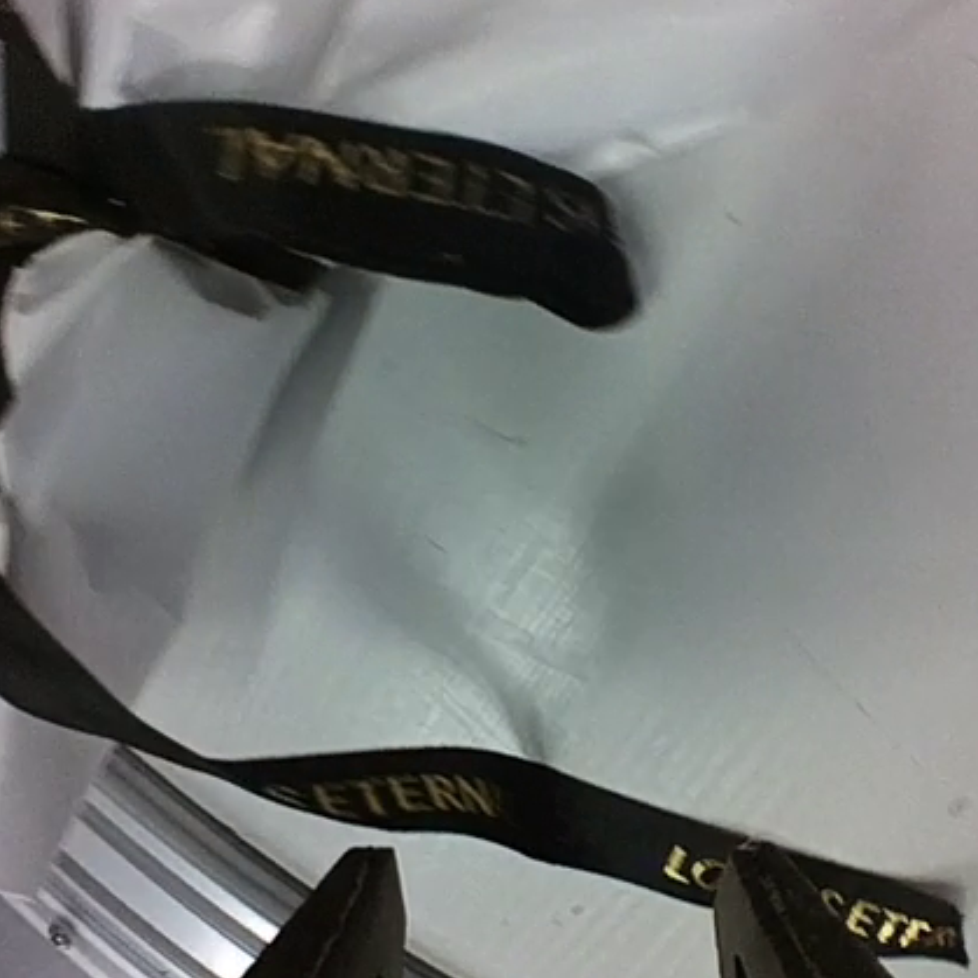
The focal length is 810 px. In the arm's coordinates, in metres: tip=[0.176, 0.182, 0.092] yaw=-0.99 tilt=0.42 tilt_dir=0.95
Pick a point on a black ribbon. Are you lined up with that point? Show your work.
Black ribbon: pixel (264, 187)
Where the gripper would land: (630, 660)
Gap right in the picture ≈ -0.057 m
Gap up in the picture ≈ 0.099 m
Picture right, in the arm's axes = (cos(yaw), sin(yaw)) = (cos(-0.99), sin(-0.99)) = (0.549, -0.836)
Picture up, in the arm's axes = (-sin(yaw), cos(yaw)) = (0.836, 0.549)
Move = gap right × picture right + gap up × picture up = -0.057 × (0.549, -0.836) + 0.099 × (0.836, 0.549) = (0.051, 0.102) m
Goal = tip + move = (0.176, 0.182) + (0.051, 0.102) = (0.227, 0.284) m
Length of the move = √(0.051² + 0.102²) = 0.114 m
Lined up (within 0.02 m)? 0.114 ≥ 0.02, so no
